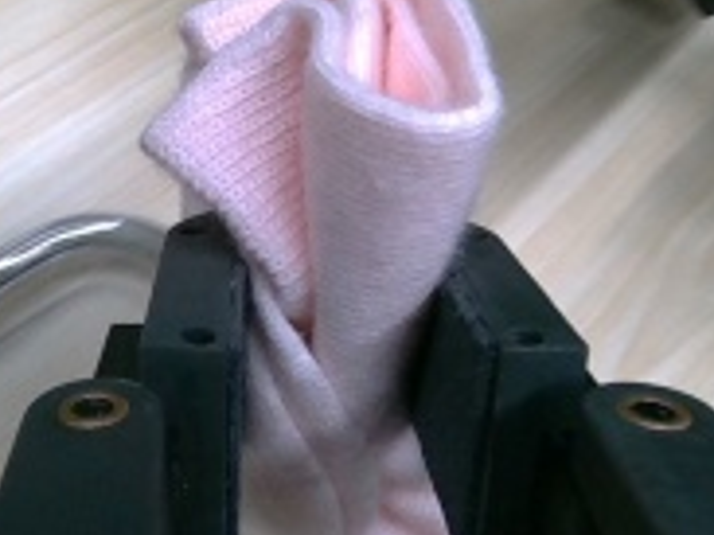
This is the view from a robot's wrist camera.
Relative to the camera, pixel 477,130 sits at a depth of 8 cm.
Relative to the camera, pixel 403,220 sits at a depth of 8 cm.
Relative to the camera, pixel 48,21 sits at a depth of 21 cm.
